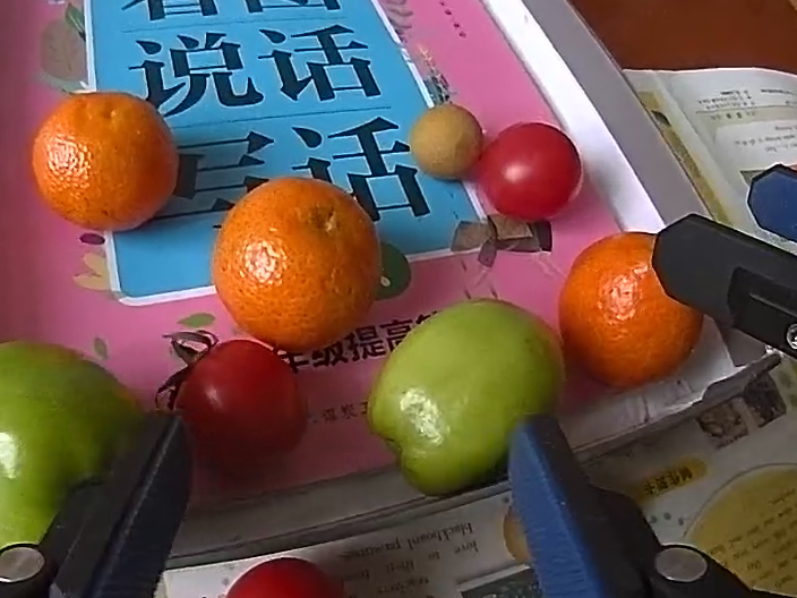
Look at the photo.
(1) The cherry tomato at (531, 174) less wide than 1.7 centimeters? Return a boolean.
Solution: false
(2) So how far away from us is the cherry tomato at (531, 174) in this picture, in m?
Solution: 0.20 meters
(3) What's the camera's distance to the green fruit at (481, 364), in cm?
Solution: 14 centimeters
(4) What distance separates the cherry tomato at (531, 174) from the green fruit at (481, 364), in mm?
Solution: 79 millimeters
